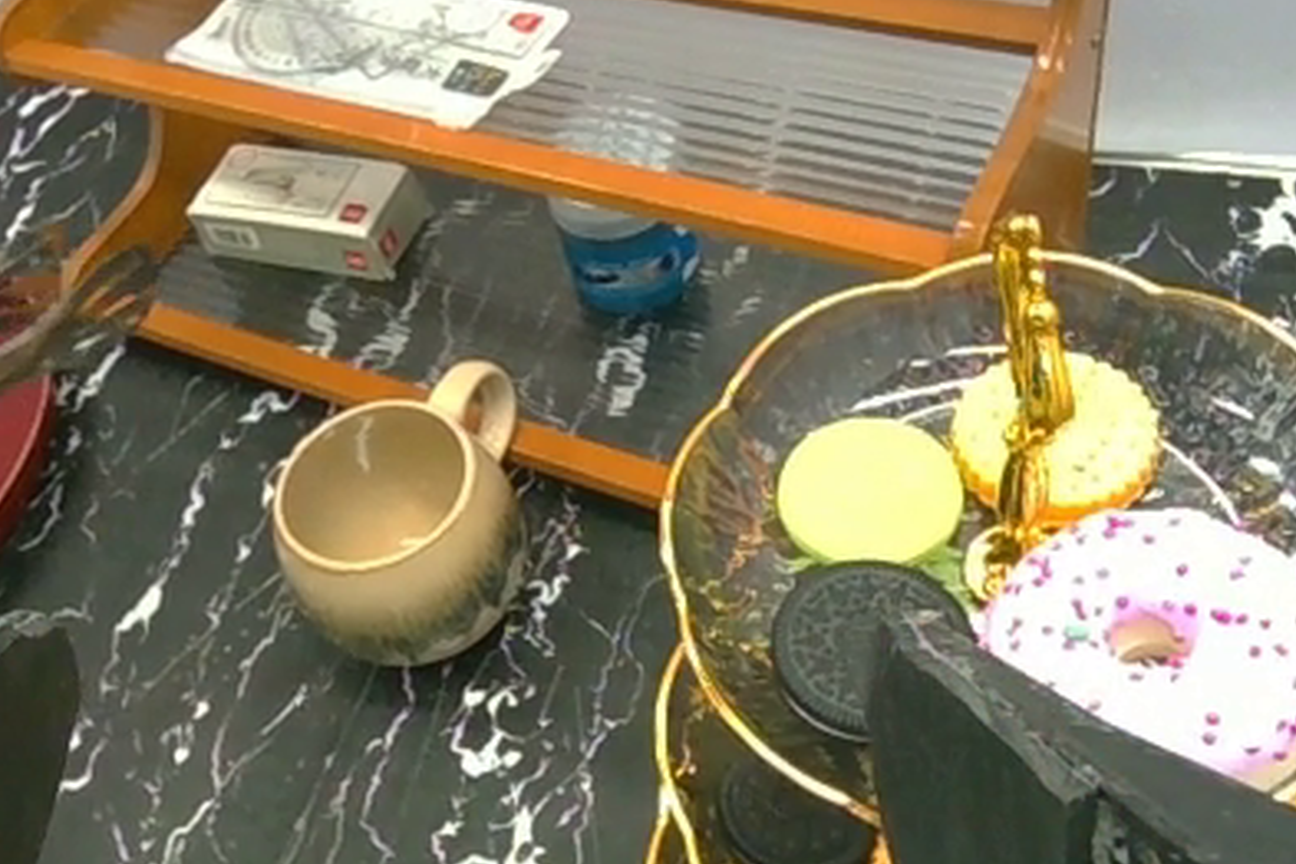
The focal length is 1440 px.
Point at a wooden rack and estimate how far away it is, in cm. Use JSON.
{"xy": [855, 163], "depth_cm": 53.2}
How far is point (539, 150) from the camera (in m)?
0.566
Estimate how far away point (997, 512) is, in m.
0.346
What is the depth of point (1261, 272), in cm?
65.1
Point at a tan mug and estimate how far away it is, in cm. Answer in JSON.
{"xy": [430, 558], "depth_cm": 55.0}
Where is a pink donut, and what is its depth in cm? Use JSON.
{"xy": [1155, 611], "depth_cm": 29.2}
